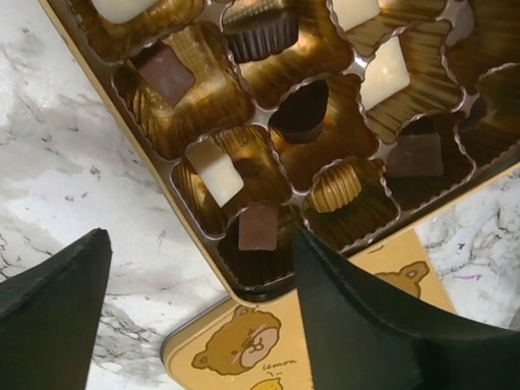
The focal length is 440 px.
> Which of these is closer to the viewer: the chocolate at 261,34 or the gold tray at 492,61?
the chocolate
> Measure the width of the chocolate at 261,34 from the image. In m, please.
0.017 meters
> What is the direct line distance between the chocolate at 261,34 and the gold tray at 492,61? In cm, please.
11.5 centimeters
